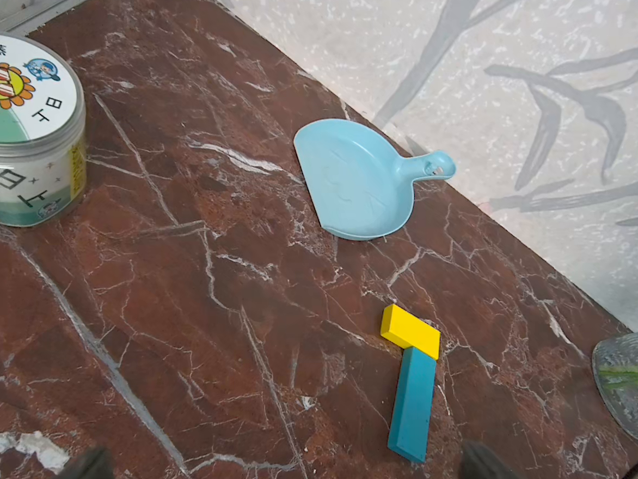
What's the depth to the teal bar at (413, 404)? It's about 332 millimetres away.
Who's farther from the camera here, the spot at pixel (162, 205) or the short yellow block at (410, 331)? The short yellow block at (410, 331) sits farther back.
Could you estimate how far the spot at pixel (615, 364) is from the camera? Somewhere near 509 millimetres.
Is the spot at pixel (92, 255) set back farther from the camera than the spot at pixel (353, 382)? No.
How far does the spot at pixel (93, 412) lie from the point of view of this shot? 221 millimetres from the camera.
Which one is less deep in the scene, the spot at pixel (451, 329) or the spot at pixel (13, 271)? The spot at pixel (13, 271), I think.
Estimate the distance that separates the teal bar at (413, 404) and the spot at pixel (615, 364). Estimated: 347 millimetres.
